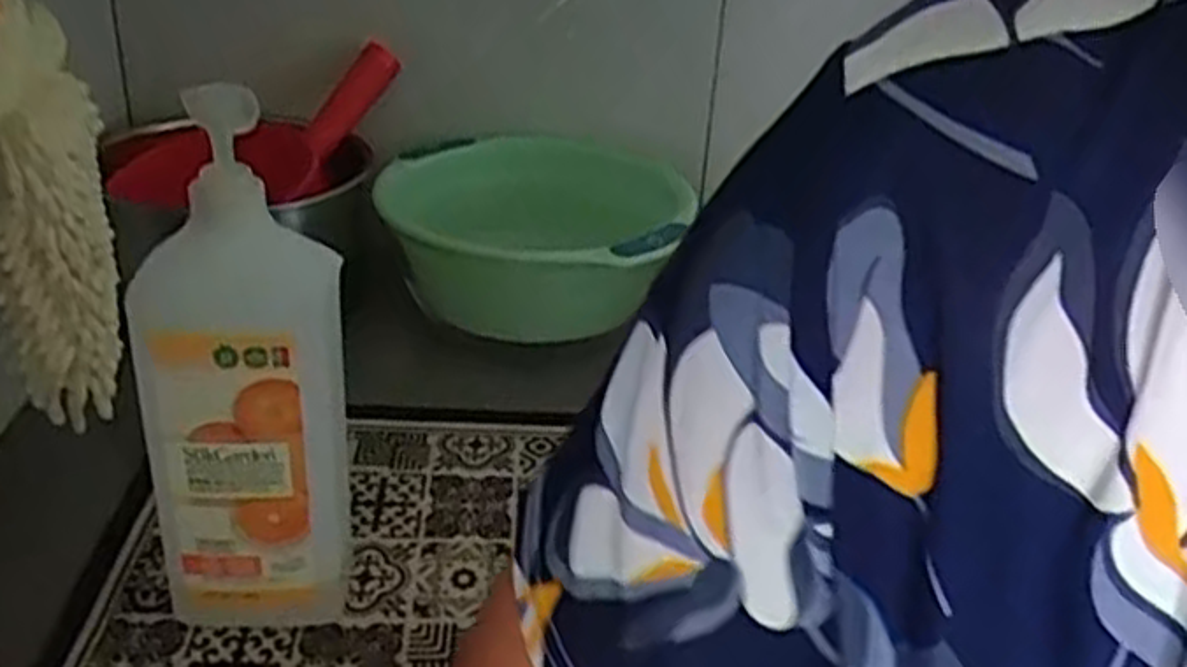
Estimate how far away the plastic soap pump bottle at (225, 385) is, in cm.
57.0
